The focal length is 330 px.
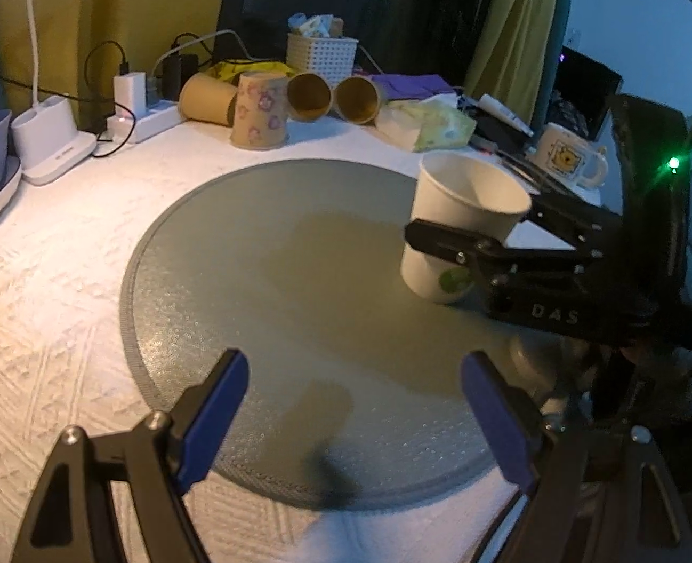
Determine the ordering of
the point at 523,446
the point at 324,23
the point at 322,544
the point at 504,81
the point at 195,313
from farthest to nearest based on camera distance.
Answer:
the point at 504,81 → the point at 324,23 → the point at 195,313 → the point at 322,544 → the point at 523,446

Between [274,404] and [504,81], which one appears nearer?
[274,404]

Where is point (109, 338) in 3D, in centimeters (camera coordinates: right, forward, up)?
(-13.7, 15.1, -3.4)

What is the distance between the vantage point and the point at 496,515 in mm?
121

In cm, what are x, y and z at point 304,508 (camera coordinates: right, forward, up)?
(-1.8, 11.7, -9.9)

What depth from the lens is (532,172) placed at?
0.407 meters

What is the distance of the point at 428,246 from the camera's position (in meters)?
0.169

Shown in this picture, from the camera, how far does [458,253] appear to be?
0.521 feet

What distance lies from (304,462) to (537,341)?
0.541ft

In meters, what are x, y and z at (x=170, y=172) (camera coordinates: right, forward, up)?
(-0.176, 0.280, 0.107)

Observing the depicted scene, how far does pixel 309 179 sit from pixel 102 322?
219mm

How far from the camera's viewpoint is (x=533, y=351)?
18.5 centimetres

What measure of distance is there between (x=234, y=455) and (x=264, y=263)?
12.4cm

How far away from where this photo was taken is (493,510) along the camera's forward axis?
0.123 m

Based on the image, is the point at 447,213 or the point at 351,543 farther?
the point at 447,213

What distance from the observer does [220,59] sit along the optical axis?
403 mm

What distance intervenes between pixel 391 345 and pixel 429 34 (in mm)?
1113

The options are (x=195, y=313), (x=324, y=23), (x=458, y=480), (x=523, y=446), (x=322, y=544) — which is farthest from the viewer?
(x=324, y=23)

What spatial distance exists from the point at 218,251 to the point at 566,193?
0.480 meters

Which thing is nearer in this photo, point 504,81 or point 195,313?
point 195,313

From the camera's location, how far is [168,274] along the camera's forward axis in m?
0.190

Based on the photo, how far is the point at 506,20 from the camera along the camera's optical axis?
2.383 ft

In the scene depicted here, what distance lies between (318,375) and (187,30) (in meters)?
0.480
